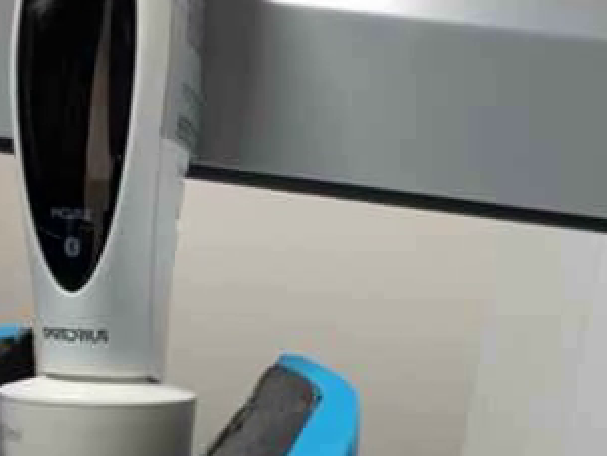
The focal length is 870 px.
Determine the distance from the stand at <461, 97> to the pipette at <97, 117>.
About 3.0in.
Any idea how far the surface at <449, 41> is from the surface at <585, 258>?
About 7.7in.
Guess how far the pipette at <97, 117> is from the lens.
About 6.7in.
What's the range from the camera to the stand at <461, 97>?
About 7.5in.
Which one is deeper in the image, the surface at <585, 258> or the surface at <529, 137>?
The surface at <585, 258>.
